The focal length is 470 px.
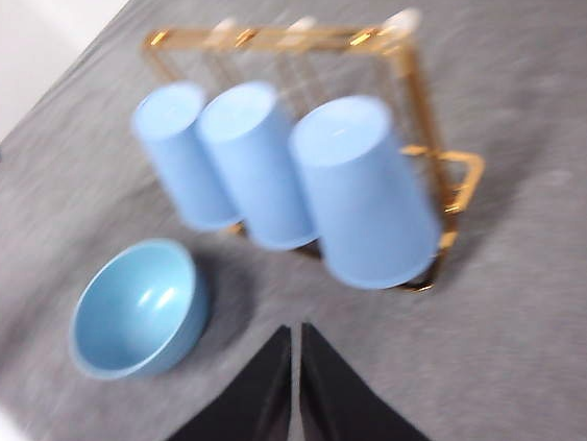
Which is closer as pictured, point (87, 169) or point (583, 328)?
point (583, 328)

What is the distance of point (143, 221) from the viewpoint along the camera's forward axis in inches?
20.82

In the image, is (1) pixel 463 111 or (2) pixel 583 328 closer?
(2) pixel 583 328

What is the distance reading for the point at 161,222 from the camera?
0.515m

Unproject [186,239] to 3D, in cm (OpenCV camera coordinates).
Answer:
(-11.0, 1.9, 48.3)

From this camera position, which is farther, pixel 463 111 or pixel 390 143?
pixel 463 111

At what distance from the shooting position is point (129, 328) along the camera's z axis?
422 millimetres

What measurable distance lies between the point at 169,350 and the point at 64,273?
0.823 ft

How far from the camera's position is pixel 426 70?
1.531ft

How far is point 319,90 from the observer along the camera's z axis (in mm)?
521

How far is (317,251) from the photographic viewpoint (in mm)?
402

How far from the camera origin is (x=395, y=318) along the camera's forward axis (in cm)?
34.1

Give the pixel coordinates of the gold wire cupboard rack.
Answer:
[442, 178]

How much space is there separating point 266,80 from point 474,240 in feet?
1.110

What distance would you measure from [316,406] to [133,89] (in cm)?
70.7

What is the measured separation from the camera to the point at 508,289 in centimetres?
31.9

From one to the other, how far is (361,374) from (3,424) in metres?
0.355

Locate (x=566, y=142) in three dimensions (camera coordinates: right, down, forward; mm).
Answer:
(208, -60, 361)
